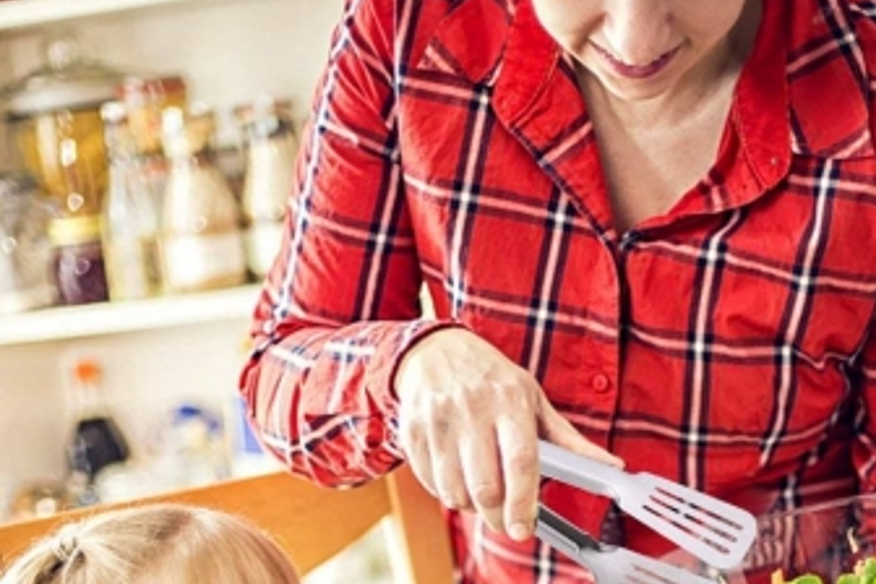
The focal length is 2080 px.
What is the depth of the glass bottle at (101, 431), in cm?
295.1
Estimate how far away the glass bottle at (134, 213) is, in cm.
273.8
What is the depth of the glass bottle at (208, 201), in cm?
267.6
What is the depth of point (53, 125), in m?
2.766
